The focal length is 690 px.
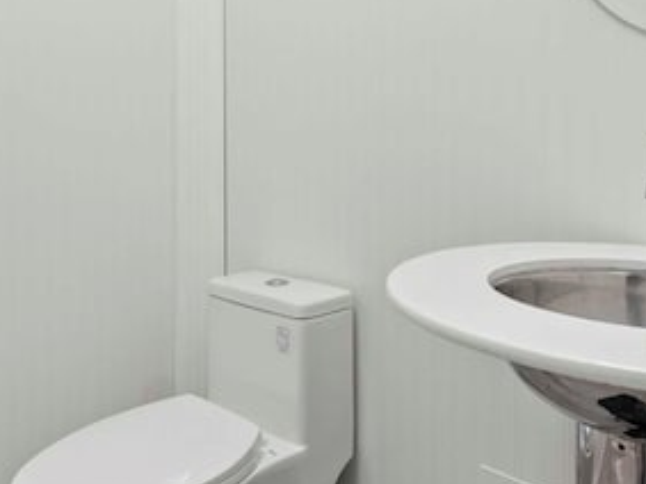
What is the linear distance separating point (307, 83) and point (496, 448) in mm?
857

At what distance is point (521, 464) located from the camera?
135 centimetres

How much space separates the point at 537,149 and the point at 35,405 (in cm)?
125

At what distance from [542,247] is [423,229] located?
0.34 m

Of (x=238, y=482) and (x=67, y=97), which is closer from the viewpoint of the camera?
(x=238, y=482)

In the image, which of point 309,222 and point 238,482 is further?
point 309,222

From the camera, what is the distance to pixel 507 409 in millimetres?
1360

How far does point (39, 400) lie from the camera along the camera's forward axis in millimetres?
1648

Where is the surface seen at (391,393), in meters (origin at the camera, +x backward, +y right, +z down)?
(-1.54, 0.14, 0.31)

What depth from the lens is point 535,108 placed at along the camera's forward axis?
1263mm

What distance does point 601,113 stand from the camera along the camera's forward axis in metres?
1.19

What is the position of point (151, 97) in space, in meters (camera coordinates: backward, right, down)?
(-1.77, -0.45, -0.39)

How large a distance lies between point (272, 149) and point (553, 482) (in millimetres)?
911

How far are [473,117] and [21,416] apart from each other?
1.20 metres

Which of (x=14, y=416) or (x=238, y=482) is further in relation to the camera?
(x=14, y=416)

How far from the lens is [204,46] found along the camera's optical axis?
5.82ft

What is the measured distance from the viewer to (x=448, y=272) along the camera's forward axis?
96cm

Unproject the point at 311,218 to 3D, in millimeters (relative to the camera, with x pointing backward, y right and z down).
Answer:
(-1628, -29, -62)

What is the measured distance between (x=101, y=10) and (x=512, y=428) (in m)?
1.30

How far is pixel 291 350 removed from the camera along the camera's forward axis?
1476 millimetres

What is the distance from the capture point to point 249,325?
5.06ft
